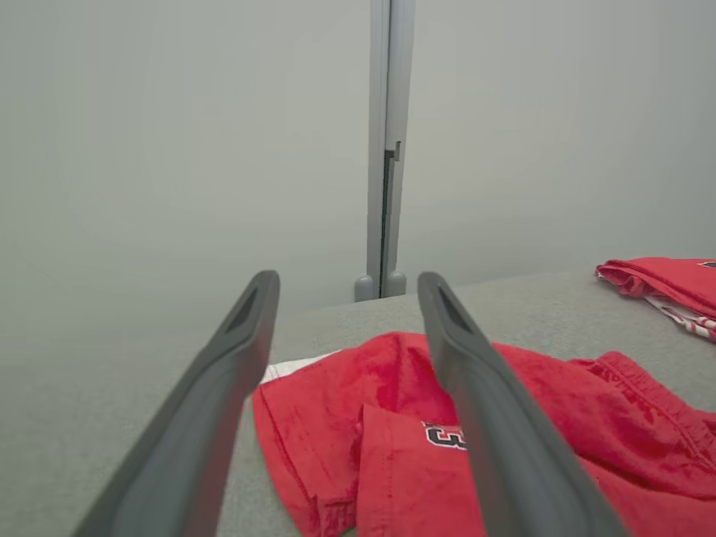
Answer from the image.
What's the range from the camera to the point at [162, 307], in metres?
That's 0.664 metres.
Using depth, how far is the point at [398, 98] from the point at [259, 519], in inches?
Roughly 23.4 inches.
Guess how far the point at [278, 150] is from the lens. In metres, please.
It's 0.590 metres away.
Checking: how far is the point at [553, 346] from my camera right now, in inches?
It's about 13.6 inches away.
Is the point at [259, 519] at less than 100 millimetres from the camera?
no
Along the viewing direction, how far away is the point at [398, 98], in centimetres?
That's 60.4 centimetres.
